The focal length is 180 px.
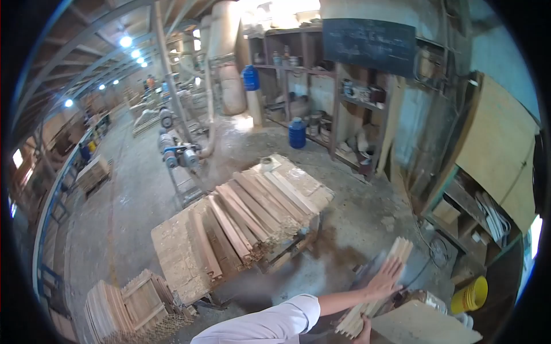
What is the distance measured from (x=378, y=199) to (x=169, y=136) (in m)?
2.352

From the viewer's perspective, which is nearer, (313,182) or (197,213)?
(197,213)

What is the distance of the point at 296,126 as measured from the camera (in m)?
2.350

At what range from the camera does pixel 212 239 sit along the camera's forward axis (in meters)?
0.856

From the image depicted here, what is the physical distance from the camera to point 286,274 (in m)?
1.239

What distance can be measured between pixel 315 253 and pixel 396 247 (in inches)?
40.62

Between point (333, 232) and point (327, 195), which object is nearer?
point (327, 195)

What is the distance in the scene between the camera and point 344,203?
1783 millimetres

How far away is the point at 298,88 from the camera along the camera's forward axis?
2.724 metres

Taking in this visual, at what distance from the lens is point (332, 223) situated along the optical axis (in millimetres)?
1659

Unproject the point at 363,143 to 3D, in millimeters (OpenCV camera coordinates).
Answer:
(1052, -385, 1976)

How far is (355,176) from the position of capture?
1.972m

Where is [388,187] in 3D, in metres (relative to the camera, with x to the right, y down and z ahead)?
(1.346, 0.157, 1.840)

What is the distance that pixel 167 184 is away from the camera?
2289 millimetres

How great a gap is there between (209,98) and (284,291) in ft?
11.642

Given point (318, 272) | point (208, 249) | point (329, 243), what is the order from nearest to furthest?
point (208, 249) → point (318, 272) → point (329, 243)

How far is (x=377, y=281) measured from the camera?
0.436 metres

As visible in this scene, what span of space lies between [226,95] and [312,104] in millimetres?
1932

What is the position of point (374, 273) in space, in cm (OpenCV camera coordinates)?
(36.3, 37.3, 51.7)

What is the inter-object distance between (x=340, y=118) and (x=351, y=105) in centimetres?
22.3

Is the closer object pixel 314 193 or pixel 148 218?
pixel 314 193

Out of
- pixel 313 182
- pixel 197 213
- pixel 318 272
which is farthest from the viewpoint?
pixel 318 272

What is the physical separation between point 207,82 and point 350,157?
11.235ft
